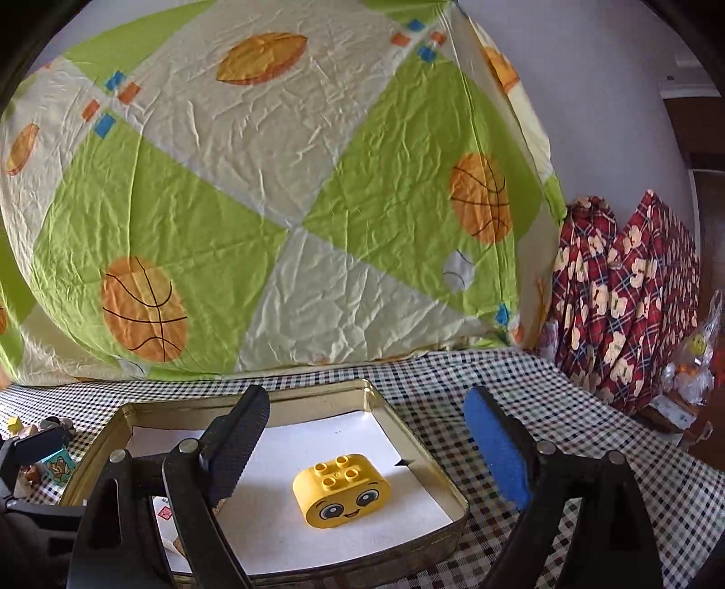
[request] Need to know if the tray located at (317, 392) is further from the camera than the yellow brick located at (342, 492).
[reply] Yes.
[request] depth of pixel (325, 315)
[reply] About 38.2 centimetres.
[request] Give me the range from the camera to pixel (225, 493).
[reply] About 6.3 centimetres.
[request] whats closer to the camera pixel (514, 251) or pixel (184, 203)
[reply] Pixel (184, 203).
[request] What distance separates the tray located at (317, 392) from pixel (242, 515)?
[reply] About 15.4 centimetres.
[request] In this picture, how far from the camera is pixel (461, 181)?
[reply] About 39.7 centimetres.
